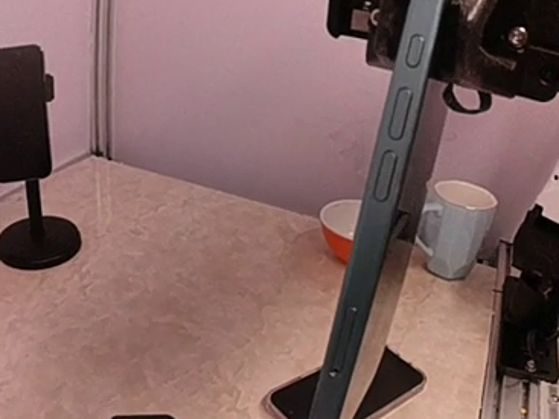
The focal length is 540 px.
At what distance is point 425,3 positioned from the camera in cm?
10.9

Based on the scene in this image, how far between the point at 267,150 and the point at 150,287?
13.95 inches

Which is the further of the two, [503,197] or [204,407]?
[503,197]

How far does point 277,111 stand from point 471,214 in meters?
0.363

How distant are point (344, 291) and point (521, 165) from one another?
684 millimetres

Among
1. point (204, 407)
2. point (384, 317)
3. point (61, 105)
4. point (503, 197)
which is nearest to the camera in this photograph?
point (384, 317)

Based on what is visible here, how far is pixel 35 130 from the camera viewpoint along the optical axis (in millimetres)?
540

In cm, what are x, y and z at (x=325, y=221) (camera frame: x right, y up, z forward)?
(5.8, -1.5, 67.9)

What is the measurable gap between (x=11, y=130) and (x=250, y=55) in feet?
1.347

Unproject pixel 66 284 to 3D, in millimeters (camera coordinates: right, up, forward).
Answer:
(-246, -84, 584)

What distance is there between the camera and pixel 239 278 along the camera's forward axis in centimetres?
63.4

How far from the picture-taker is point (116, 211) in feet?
2.483

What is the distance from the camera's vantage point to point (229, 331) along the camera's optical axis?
1.783ft

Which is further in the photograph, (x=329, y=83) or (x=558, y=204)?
(x=329, y=83)

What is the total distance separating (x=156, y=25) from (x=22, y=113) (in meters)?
0.405

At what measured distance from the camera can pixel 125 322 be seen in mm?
537

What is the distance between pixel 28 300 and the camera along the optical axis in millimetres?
548

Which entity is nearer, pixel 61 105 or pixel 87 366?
pixel 87 366

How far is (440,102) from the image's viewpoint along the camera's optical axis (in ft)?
0.429

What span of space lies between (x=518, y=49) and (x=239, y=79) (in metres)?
0.715

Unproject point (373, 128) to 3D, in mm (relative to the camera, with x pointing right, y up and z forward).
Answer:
(140, 121, 787)

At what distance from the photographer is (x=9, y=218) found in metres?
0.700

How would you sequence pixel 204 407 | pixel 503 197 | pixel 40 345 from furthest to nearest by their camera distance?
pixel 503 197
pixel 40 345
pixel 204 407
